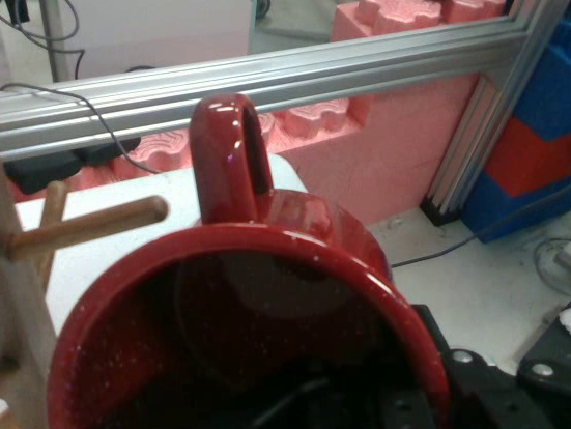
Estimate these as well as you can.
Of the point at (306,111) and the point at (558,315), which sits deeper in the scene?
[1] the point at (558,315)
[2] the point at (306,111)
[1] the point at (558,315)
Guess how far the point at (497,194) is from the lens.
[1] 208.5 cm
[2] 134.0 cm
[2] 134.0 cm
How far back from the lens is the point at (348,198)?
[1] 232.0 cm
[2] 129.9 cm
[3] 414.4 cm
[2] 129.9 cm
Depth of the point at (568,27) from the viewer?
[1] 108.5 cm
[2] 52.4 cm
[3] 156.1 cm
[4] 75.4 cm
[1] 108.5 cm
